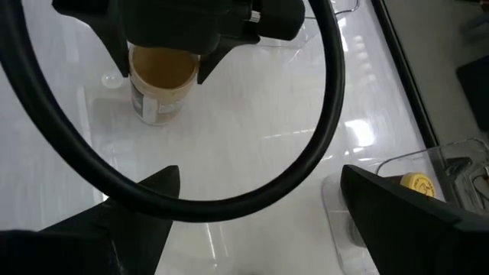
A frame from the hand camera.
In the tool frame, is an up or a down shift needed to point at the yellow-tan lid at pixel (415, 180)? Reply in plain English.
In the tool frame, the vertical direction toward the yellow-tan lid at pixel (415, 180) is down.

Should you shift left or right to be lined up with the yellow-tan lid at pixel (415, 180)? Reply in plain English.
To center on the yellow-tan lid at pixel (415, 180), the arm must translate right.

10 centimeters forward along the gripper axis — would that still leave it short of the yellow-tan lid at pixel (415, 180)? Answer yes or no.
Yes.

